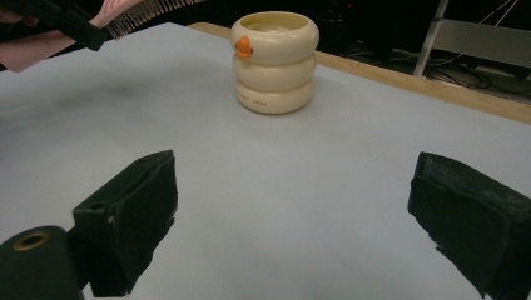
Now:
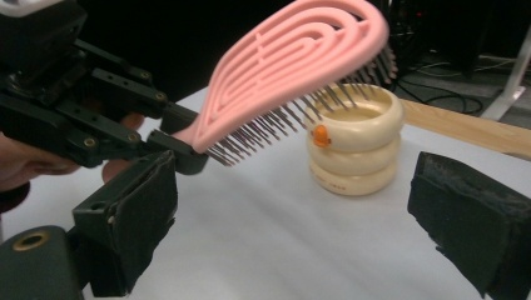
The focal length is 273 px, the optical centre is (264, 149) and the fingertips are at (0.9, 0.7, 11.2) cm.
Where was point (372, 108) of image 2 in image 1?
[291, 27]
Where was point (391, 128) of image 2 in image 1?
[306, 43]
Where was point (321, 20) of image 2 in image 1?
out of view
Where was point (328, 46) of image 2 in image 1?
out of view
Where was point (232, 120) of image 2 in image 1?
out of view
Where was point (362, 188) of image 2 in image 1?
[282, 105]
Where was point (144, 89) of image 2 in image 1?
out of view
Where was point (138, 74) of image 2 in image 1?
out of view
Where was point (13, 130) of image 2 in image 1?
out of view
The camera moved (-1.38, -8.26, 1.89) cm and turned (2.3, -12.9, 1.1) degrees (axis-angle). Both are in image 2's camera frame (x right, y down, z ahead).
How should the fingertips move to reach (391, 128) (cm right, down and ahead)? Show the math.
Match in image 1: (306, 43)
Lens distortion: small
Corrected for the turn = (306, 43) rotated by (-2.3, 12.9, -1.1) degrees = (369, 48)
Disparity in y = 48 - 128 = -80 px
Pixels from centre = 48 - 149 = -101 px
Depth = (focal length * move down - pixels from centre * move ahead) / disparity = (273 * (-8.26) - (-101) * 1.89) / (-80) = (-2254.98 - (-190.89)) / (-80) = -2064.09 / (-80) = 25.8 cm
Right of the camera = (x - centre x) * depth / focal length = (391 - 264) * 25.8 / 273 = 12.0 cm
Down from the camera = (y - centre y) * depth / focal length = (128 - 149) * 25.8 / 273 = -2.0 cm
From the fingertips = (right, down, depth) - fingertips = (12.0, -2.0, 25.8) - (0.9, 0.7, 11.2) = (11.1, -2.7, 14.6) cm
Between the fingers? no
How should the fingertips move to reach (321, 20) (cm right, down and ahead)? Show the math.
Match in image 1: out of view, so can't triangulate
Estimated depth ~ 13.3 cm
Right of the camera = (x - centre x) * depth / focal length = (321 - 264) * 13.3 / 273 = 2.8 cm
Down from the camera = (y - centre y) * depth / focal length = (20 - 149) * 13.3 / 273 = -6.3 cm
From the fingertips = (right, down, depth) - fingertips = (2.8, -6.3, 13.3) - (0.9, 0.7, 11.2) = (1.9, -7.0, 2.1) cm
Between the fingers? no
